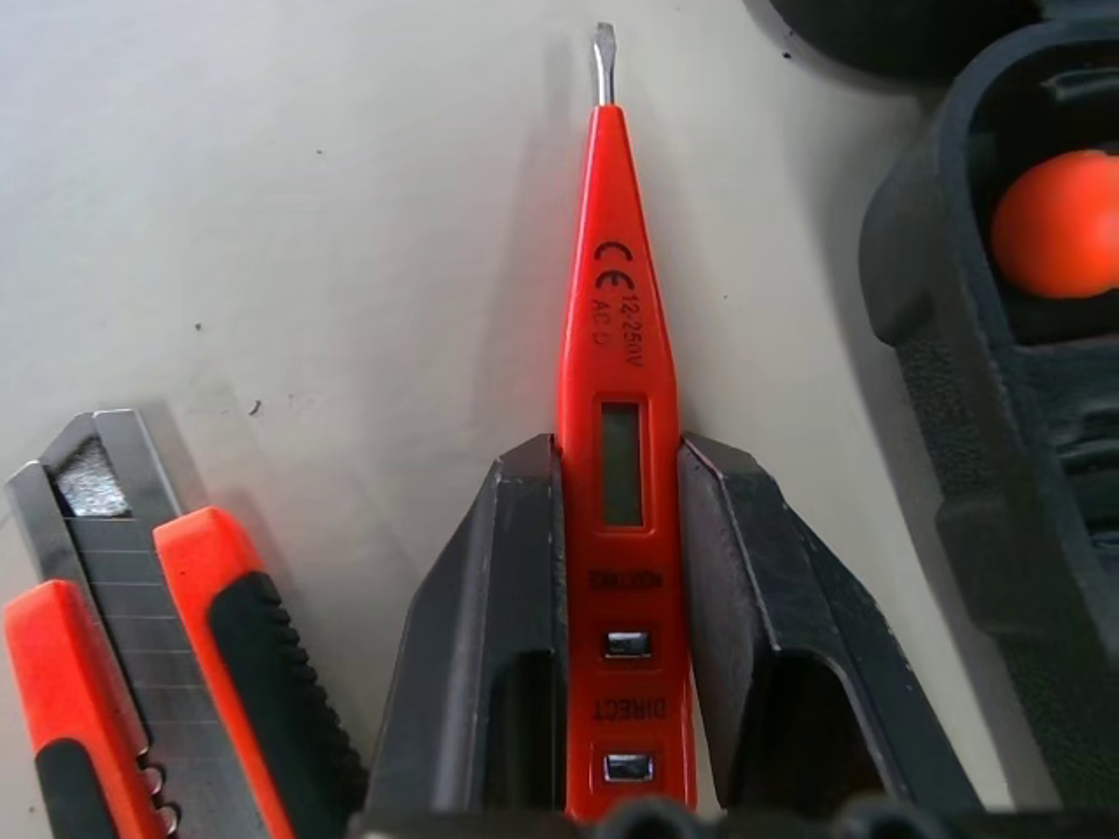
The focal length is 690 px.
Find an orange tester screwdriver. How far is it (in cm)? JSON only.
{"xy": [618, 348], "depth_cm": 9.1}
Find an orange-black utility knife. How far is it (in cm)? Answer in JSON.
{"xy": [158, 684], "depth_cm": 8.5}
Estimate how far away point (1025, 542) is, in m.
0.09
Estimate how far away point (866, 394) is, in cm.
10.6
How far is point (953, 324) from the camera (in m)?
0.09
